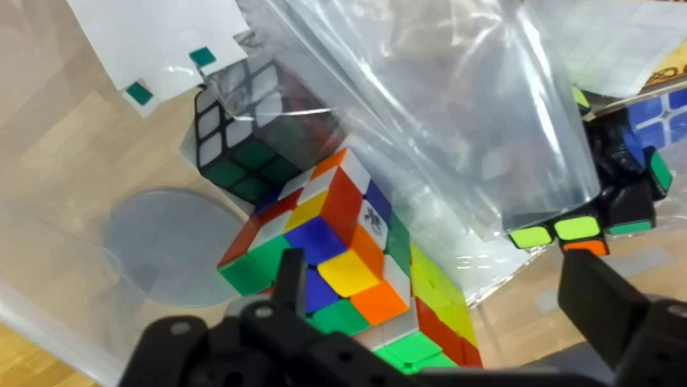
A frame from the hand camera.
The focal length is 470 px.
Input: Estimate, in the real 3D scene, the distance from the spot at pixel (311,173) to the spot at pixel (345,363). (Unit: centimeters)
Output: Just about 13.6 cm.
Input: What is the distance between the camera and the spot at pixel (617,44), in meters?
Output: 0.176 m, roughly.
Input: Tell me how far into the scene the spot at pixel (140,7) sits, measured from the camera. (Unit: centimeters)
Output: Somewhere near 18.3 cm.
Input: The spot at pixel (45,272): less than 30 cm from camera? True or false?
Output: false
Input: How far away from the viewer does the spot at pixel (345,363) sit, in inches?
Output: Estimated at 3.5 in.
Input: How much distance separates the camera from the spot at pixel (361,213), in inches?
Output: Roughly 7.8 in.
